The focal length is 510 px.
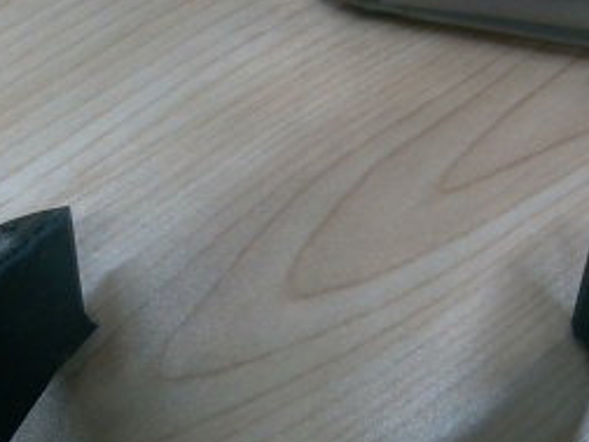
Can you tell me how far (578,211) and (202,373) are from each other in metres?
0.085

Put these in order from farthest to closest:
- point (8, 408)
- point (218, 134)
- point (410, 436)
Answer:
point (218, 134), point (410, 436), point (8, 408)

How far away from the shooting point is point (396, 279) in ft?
0.337

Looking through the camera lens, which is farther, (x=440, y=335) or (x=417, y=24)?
(x=417, y=24)

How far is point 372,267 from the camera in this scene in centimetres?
10.4

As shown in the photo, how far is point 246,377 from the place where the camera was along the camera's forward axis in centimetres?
9.5

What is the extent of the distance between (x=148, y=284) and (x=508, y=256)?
7.3 cm

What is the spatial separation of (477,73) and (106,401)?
0.109 meters

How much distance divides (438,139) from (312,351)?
0.056 meters

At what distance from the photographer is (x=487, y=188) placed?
0.111m

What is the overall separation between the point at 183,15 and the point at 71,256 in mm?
76

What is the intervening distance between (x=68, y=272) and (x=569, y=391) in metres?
0.091

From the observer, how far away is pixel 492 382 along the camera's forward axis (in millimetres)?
96

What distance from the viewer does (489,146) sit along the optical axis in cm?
11.5

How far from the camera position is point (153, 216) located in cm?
10.7

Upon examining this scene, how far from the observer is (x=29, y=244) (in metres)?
0.070

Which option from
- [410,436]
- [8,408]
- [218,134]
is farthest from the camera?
[218,134]

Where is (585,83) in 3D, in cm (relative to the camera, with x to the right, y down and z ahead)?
(7.0, -3.3, 12.3)

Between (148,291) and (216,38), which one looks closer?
(148,291)

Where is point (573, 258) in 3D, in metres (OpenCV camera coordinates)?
(0.057, 0.008, 0.106)

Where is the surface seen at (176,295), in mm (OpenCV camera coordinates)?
(-23, 15, 100)

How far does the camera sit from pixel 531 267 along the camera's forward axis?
0.343ft

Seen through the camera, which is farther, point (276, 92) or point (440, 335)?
point (276, 92)
